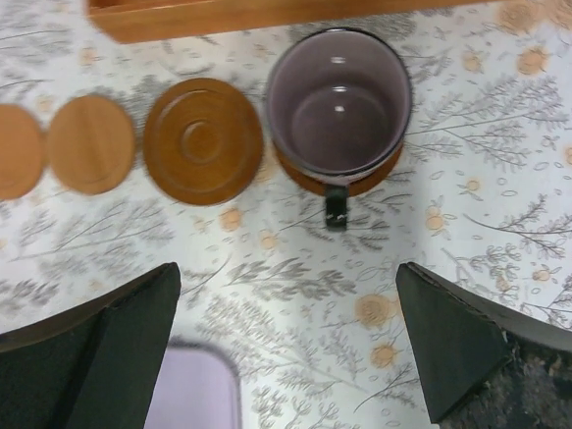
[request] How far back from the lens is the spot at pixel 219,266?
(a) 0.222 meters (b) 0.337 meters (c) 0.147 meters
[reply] b
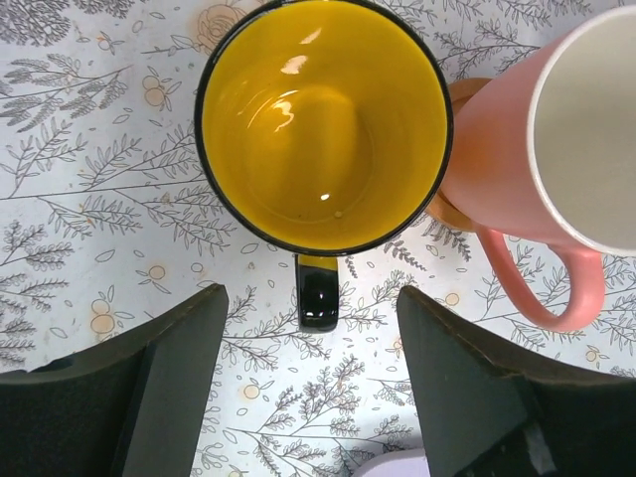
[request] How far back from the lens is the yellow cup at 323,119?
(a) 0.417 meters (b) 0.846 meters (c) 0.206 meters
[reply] c
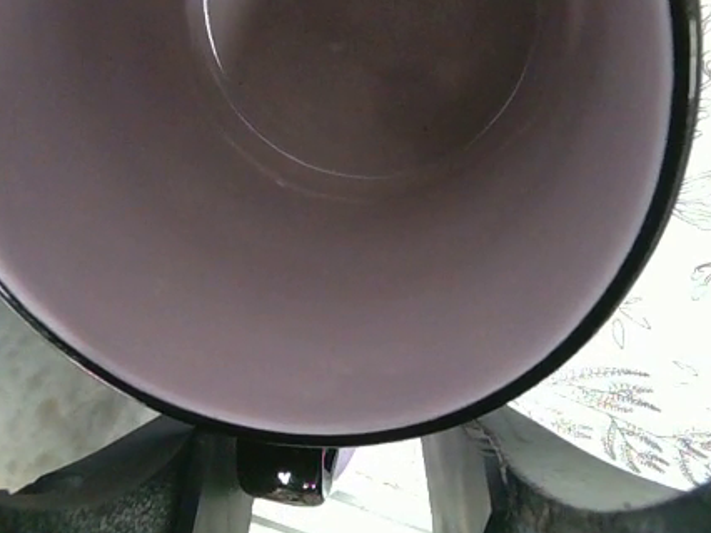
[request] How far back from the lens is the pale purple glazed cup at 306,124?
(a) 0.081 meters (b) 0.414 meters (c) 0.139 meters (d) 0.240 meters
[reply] c
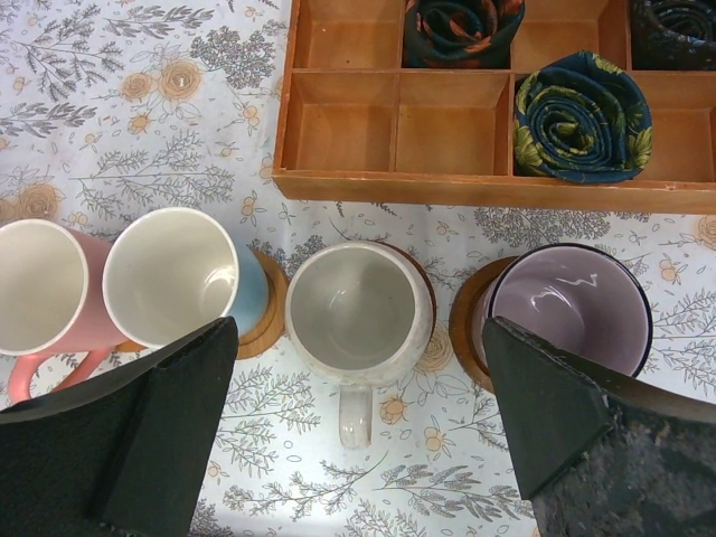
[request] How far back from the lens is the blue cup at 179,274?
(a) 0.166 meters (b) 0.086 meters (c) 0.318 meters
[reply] c
